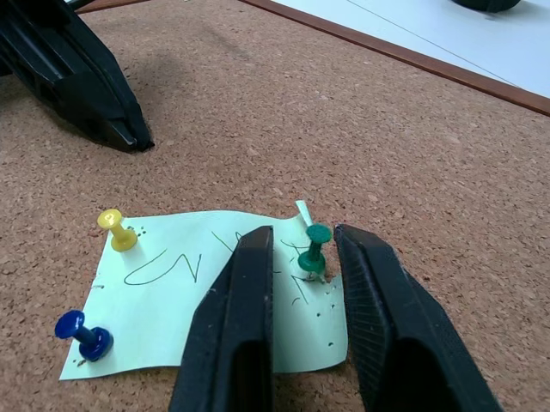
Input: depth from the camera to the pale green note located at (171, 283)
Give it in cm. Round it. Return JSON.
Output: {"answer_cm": 10}
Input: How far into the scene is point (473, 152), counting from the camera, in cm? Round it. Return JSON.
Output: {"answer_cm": 15}
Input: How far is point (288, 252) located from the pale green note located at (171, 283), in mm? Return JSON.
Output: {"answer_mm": 36}
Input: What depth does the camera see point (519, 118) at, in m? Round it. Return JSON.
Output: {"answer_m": 0.18}
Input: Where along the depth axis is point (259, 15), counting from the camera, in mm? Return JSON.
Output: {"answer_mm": 264}
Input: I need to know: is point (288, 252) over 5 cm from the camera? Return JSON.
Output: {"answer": true}
